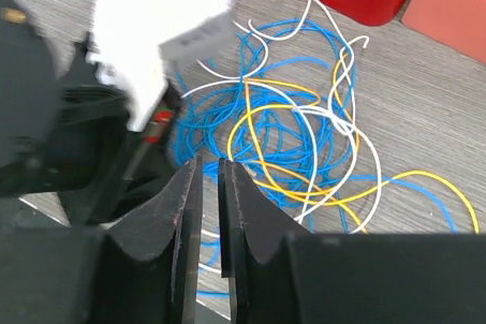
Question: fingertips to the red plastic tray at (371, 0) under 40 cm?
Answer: yes

